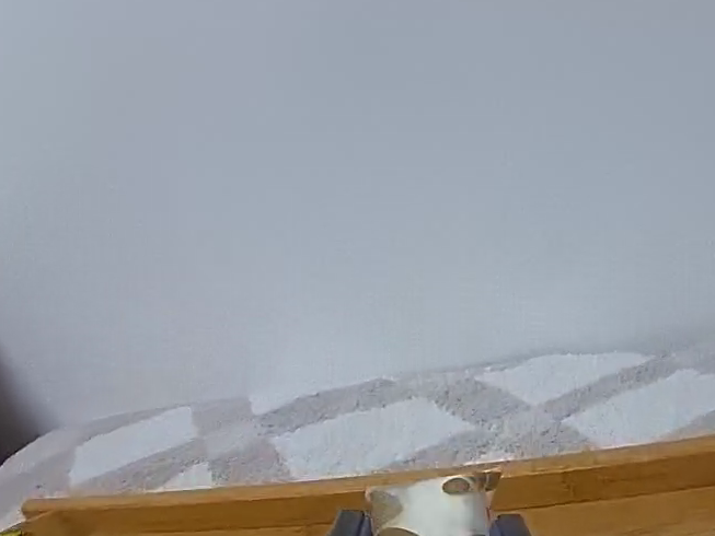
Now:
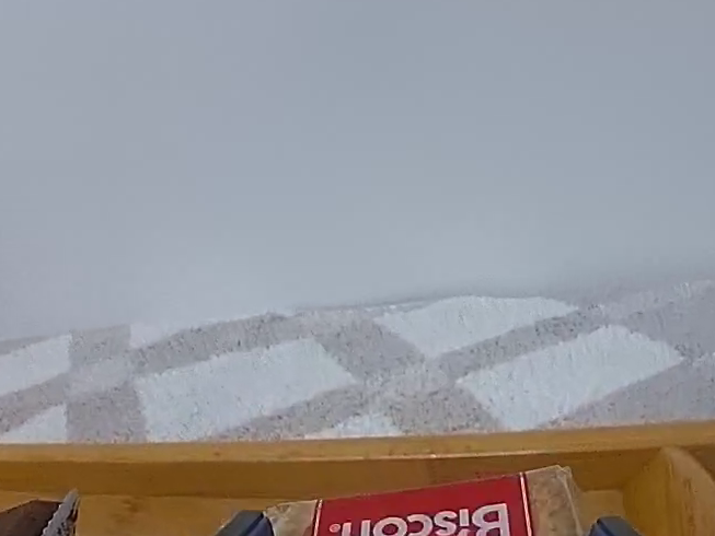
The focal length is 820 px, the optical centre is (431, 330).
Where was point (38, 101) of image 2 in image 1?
[156, 194]
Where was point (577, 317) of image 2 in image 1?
[654, 364]
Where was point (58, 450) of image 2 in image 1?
[227, 492]
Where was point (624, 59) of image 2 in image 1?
[679, 141]
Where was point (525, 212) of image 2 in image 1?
[601, 278]
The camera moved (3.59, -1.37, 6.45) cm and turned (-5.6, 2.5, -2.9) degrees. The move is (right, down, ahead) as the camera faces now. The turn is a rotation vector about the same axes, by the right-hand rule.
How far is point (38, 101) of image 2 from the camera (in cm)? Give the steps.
Same point in image 1: (156, 194)
Lens distortion: too large to triangulate
Estimated depth: about 44.7 cm
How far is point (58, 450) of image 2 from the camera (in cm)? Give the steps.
Same point in image 1: (227, 492)
Lens distortion: too large to triangulate
Estimated depth: about 29.1 cm
